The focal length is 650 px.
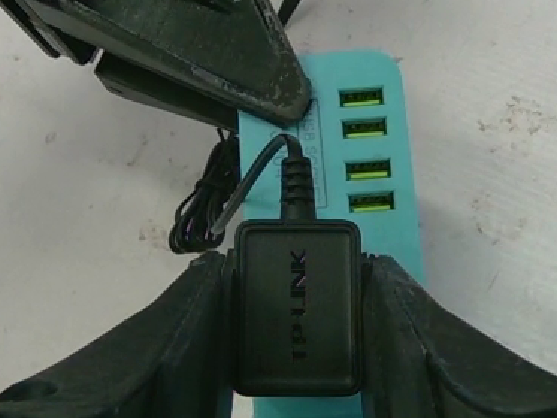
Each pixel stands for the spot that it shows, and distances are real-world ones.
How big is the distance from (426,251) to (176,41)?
13.1 centimetres

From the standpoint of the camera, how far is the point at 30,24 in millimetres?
209

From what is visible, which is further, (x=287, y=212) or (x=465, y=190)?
(x=465, y=190)

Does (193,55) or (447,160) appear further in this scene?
(447,160)

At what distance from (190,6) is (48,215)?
0.187 metres

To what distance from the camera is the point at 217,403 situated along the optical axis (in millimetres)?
122

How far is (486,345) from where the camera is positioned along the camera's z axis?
0.090m

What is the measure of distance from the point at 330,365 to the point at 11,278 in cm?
24.6

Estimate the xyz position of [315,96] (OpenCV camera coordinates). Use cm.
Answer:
(1.1, -3.3, 18.9)

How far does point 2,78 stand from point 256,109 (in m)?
0.274

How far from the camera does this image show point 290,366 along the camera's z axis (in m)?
0.125

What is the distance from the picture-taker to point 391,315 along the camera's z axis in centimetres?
10.4

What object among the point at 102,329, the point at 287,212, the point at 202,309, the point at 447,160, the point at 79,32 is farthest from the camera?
the point at 102,329

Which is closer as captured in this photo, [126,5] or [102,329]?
[126,5]

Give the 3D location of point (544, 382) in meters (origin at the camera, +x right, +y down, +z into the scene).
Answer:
(0.030, 0.020, 0.073)

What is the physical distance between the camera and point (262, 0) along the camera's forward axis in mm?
185

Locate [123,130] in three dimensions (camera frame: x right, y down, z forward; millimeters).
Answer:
(-81, -41, 344)

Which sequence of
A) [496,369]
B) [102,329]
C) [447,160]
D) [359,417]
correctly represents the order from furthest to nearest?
[102,329] > [447,160] > [359,417] > [496,369]

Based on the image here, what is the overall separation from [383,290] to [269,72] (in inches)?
3.45

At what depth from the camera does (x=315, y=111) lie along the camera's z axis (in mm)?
188

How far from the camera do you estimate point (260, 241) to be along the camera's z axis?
0.131 metres

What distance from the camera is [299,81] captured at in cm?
18.4

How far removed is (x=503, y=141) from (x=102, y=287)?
7.49 inches
